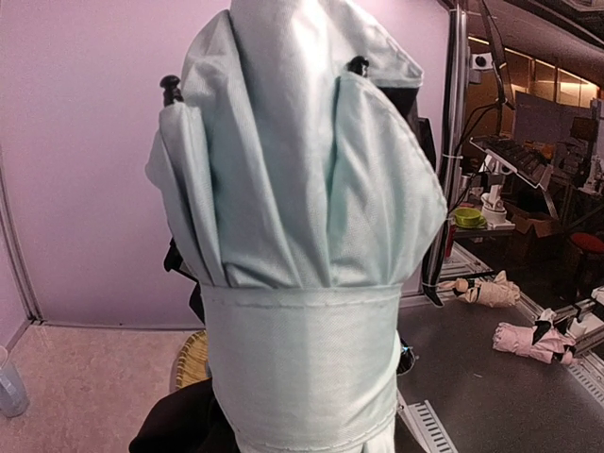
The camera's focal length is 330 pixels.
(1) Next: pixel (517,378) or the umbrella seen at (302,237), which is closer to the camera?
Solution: the umbrella seen at (302,237)
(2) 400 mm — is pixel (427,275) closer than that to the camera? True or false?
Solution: false
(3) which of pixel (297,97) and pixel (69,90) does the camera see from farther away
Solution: pixel (69,90)
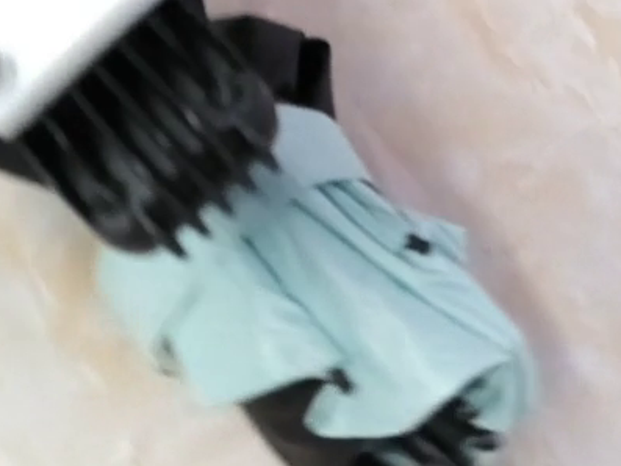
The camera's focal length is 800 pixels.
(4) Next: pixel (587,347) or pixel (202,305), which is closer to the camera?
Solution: pixel (202,305)
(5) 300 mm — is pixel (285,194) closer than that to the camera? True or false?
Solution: true
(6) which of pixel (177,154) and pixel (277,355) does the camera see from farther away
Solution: pixel (277,355)
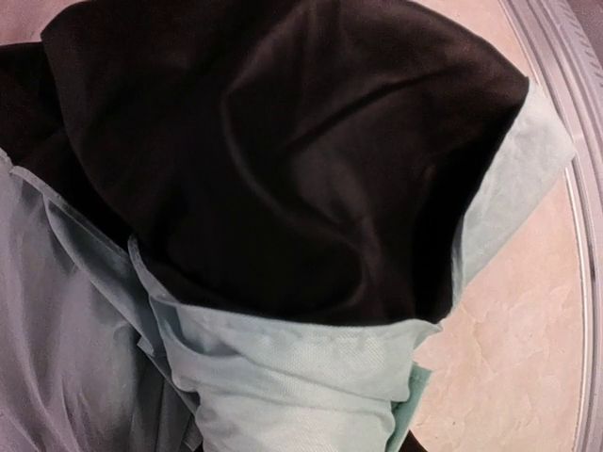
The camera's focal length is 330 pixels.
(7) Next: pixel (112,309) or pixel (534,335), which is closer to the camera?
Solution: pixel (112,309)
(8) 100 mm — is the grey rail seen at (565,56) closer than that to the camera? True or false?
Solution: false
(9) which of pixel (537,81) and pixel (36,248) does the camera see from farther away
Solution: pixel (537,81)
